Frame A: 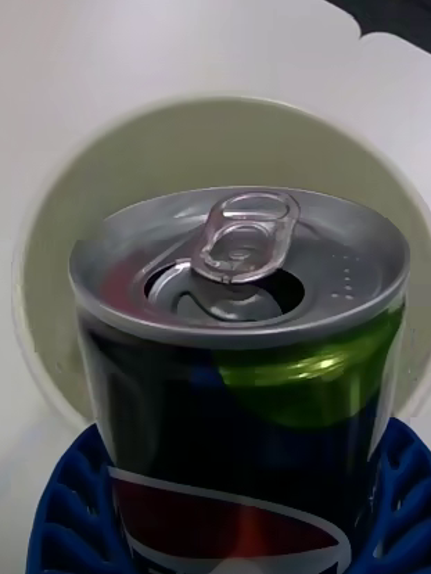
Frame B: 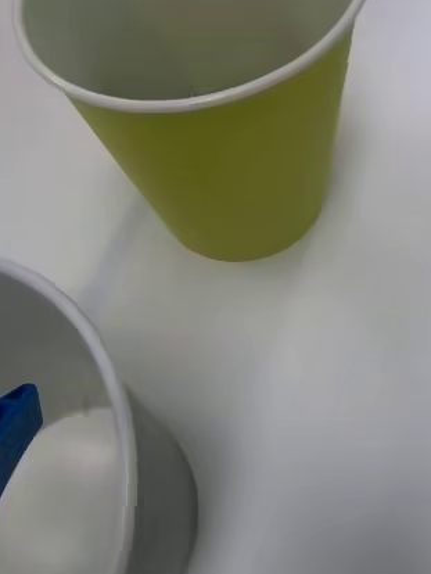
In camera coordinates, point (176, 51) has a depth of 43.6 cm.
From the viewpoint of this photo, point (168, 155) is 30.9 cm away.
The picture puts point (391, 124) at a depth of 49.7 cm.
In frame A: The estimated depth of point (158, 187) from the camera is 33.6 cm.
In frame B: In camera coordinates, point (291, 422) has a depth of 41.5 cm.
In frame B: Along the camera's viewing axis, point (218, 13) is 41.4 cm out.
